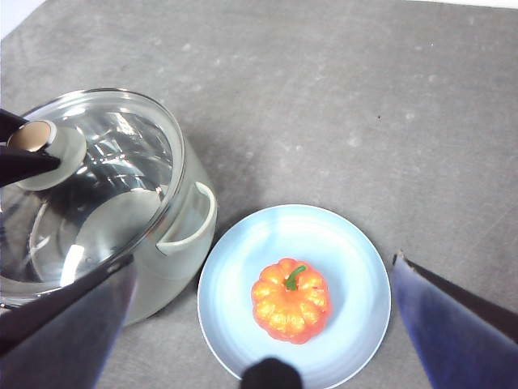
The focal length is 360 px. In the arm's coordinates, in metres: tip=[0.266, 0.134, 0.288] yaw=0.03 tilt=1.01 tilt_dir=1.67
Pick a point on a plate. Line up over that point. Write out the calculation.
Plate: pixel (349, 267)
Going straight down, the gripper lands at: (293, 388)
Offset right in the image: about 0.067 m
Offset up in the image: about 0.116 m
Image right, in the arm's axes = (cos(yaw), sin(yaw)) = (cos(0.03), sin(0.03)) = (1.000, 0.030)
Image up, in the arm's axes = (-sin(yaw), cos(yaw)) = (-0.030, 1.000)
Move = offset right * image right + offset up * image up = 0.067 * (1.000, 0.030) + 0.116 * (-0.030, 1.000) = (0.064, 0.118) m
New position = tip + move = (0.266, 0.134) + (0.064, 0.118) = (0.330, 0.252) m
Length of the move = sqrt(0.064^2 + 0.118^2) = 0.134 m
Lined up to begin with (within 0.02 m)? 0.134 >= 0.02, so no
